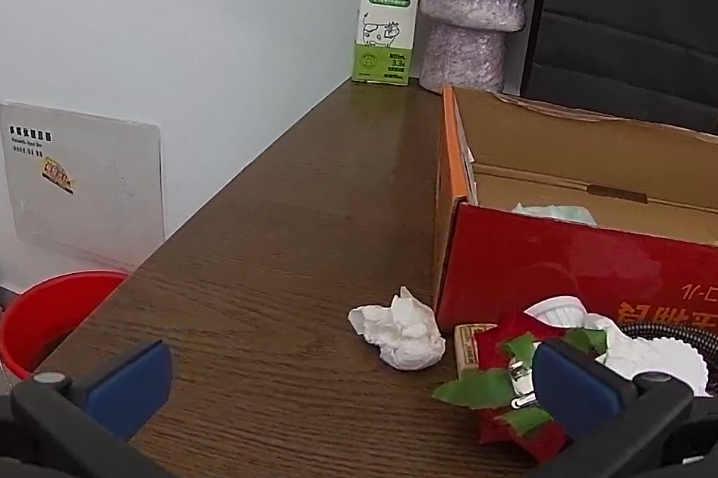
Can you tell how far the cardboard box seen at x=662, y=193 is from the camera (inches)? around 17.7 in
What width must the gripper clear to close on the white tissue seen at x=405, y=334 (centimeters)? around 3.0 cm
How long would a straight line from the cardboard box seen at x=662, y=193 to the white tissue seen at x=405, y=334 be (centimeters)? around 33.0 cm
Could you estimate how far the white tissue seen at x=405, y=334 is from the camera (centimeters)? around 24.4 cm
